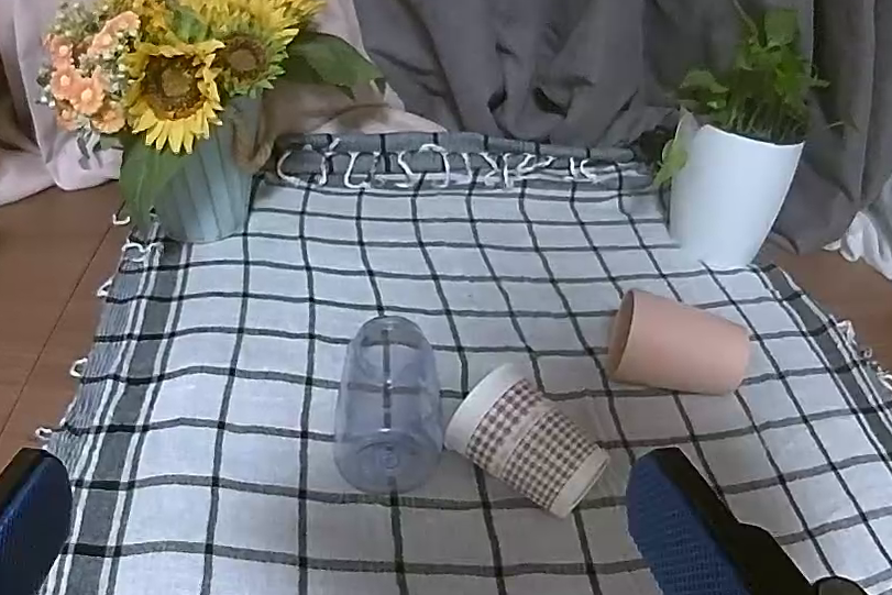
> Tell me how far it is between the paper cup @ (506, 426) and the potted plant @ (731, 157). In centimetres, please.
~38.2cm
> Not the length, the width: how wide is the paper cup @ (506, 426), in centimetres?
I'd put it at 5.9cm.
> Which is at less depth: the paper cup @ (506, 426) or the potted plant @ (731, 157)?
Should be the paper cup.
